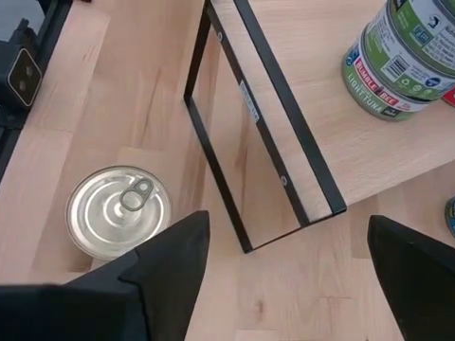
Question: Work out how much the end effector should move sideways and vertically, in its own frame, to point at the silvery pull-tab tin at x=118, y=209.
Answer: Left: 137mm, down: 67mm.

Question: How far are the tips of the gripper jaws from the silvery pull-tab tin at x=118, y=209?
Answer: 206mm.

